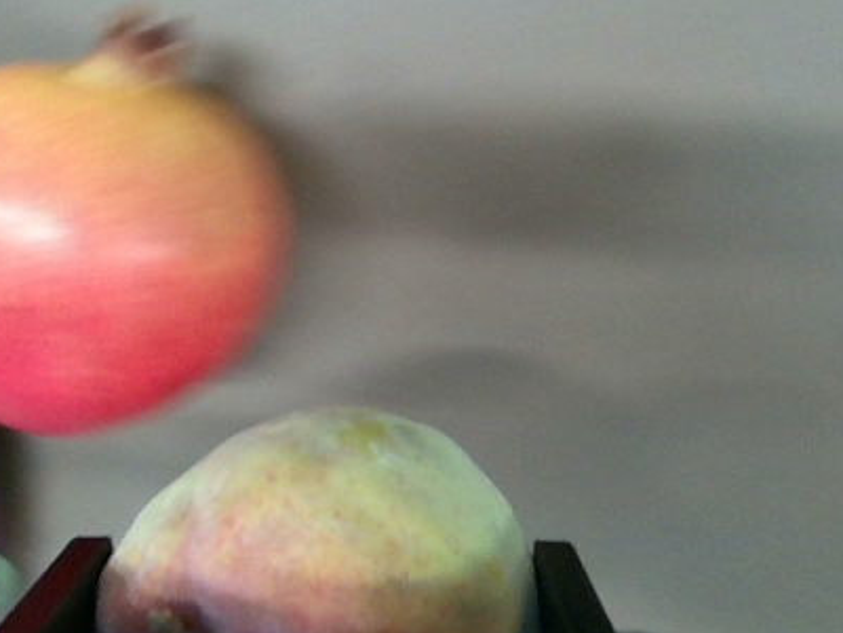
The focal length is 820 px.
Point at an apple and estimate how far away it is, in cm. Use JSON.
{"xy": [342, 562], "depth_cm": 12.0}
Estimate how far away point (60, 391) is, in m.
0.15
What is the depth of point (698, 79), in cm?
18.3
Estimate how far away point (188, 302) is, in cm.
15.0
